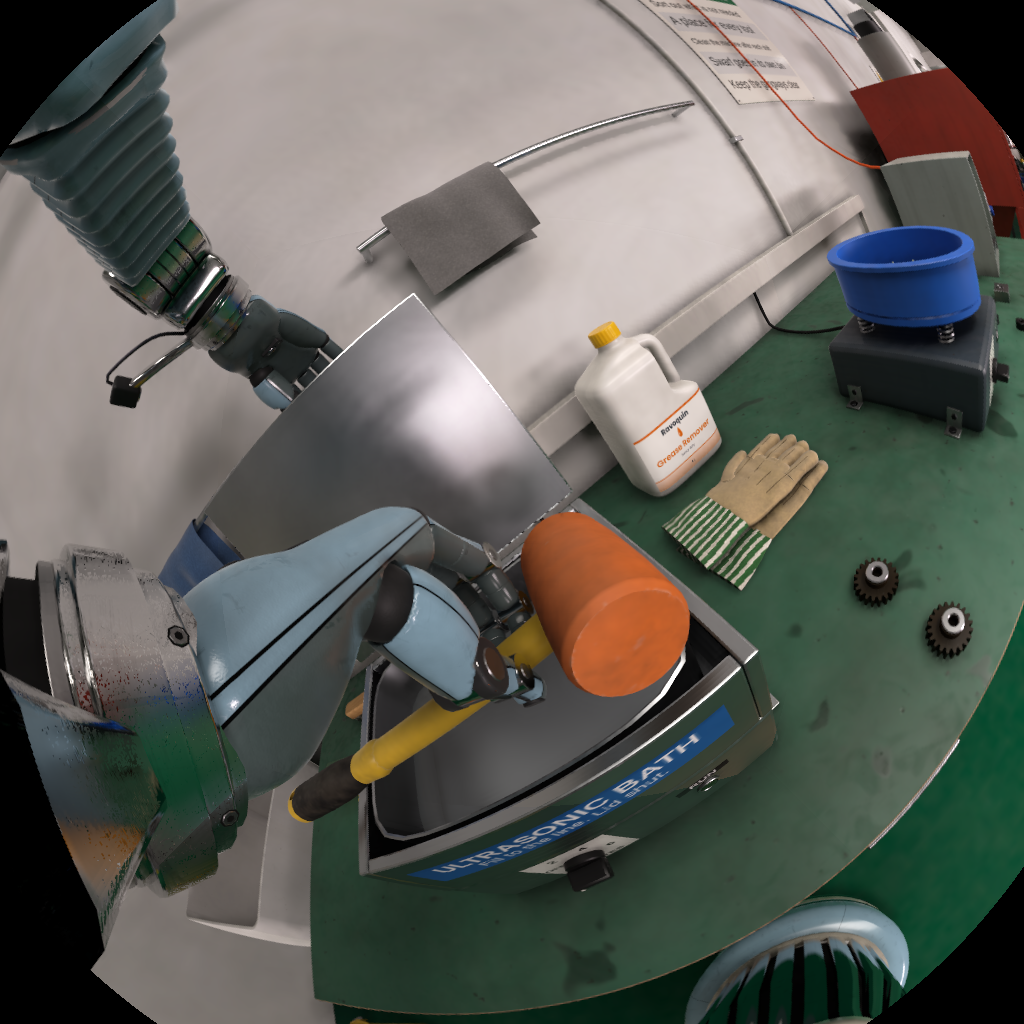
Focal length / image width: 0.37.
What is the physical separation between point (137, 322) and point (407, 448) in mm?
722

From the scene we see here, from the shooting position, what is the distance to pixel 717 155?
1.735 ft

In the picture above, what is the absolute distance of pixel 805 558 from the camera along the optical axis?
331 mm

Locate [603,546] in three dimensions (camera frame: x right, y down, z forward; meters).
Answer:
(0.039, 0.015, 0.157)

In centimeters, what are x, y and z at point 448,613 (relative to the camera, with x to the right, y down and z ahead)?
(-1.9, 3.1, 10.9)

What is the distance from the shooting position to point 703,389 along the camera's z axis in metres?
0.73

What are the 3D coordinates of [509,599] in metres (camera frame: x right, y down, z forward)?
(-0.001, 0.047, 0.199)

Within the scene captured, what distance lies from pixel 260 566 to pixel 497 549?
0.30 m

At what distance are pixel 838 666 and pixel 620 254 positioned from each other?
74.9 cm

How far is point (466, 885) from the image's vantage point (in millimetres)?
197

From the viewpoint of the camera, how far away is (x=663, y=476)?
552 millimetres

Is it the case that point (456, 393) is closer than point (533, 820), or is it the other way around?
point (533, 820)

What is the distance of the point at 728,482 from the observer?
466 mm

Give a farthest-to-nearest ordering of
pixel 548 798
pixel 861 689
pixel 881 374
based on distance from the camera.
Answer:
pixel 881 374, pixel 861 689, pixel 548 798

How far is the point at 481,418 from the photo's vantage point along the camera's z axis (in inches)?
12.81

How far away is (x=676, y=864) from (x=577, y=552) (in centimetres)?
30.5

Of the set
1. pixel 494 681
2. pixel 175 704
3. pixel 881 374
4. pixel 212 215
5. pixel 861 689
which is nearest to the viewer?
pixel 175 704

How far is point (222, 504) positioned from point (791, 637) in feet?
1.91

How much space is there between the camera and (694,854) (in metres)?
0.19

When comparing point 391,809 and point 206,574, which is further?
point 206,574

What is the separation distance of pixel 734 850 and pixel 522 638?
10.89 inches

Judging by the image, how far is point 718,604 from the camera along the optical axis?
37.7 centimetres
